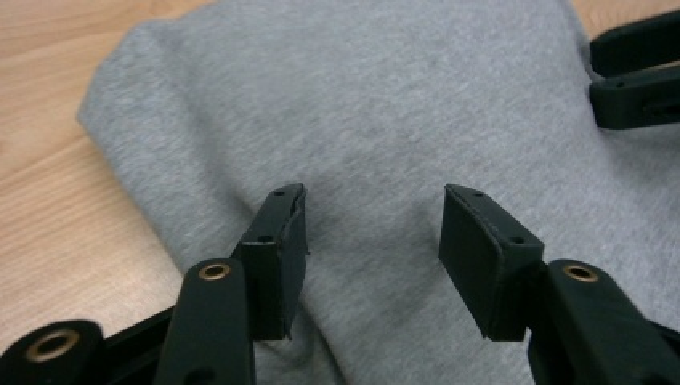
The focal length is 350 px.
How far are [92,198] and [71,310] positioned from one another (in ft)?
0.14

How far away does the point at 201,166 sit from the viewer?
0.10 metres

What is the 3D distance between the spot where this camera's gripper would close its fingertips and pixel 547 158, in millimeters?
69

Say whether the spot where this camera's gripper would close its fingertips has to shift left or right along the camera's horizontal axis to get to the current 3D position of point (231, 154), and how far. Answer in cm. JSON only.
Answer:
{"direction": "left", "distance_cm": 4.0}

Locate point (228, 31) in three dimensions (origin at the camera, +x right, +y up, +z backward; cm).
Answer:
(-4.1, 6.0, -12.8)

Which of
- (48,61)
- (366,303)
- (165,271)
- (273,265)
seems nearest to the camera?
(273,265)

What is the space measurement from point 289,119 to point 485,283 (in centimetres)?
6.6

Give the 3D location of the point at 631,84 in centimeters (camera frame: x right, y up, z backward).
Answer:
(12.1, 4.5, -14.3)

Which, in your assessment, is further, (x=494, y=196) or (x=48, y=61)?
(x=48, y=61)

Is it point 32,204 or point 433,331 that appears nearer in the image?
point 433,331

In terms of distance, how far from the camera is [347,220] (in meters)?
0.10

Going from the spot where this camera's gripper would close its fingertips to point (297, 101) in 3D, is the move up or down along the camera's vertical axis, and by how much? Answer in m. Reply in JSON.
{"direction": "up", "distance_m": 0.034}

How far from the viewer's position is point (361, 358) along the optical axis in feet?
0.29

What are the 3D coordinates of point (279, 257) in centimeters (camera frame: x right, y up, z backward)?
(-1.2, -1.3, -6.9)

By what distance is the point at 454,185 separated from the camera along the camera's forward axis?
9.6 centimetres

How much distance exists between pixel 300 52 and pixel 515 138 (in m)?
0.08

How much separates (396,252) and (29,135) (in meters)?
0.15

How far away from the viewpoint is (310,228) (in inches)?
3.72

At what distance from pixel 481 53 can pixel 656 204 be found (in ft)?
0.32

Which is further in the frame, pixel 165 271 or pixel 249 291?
pixel 165 271

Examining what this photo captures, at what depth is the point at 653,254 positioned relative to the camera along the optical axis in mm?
139

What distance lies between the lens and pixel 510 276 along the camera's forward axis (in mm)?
69

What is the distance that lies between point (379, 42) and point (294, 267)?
0.10m

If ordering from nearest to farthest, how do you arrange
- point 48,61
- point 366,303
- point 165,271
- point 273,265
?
point 273,265
point 366,303
point 165,271
point 48,61

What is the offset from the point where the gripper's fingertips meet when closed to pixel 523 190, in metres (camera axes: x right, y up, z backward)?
(0.051, 0.008, -0.001)

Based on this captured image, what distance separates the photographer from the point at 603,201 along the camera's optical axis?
0.14 metres

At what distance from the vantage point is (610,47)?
171 mm
